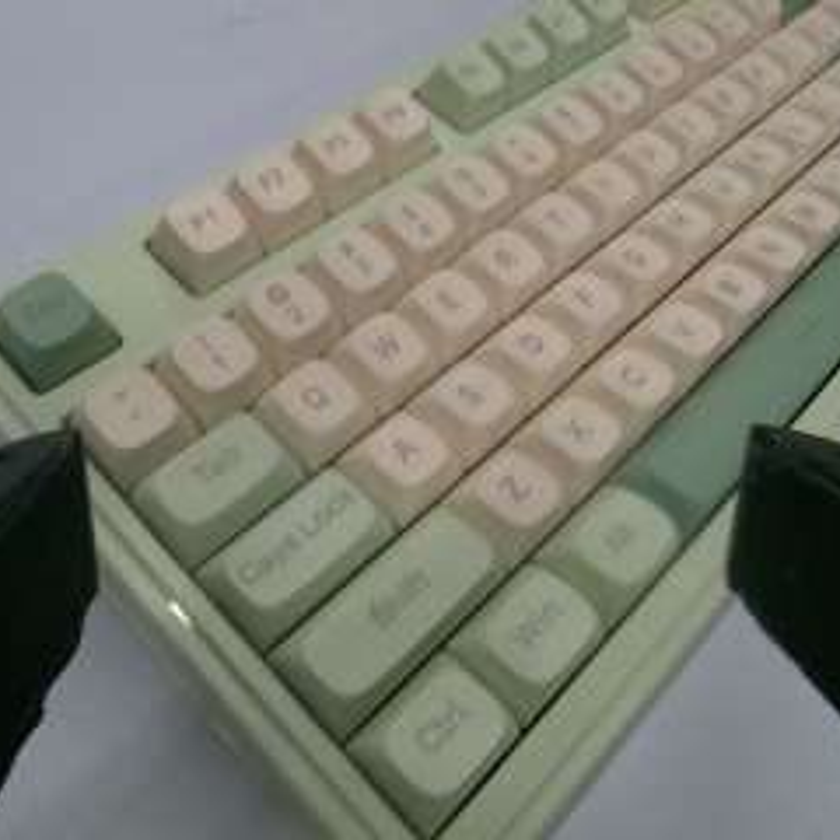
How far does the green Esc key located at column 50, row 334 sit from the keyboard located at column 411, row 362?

about 6.9 centimeters

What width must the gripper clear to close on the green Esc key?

about 1.9 centimeters

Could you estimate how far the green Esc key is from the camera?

about 14.2 centimeters

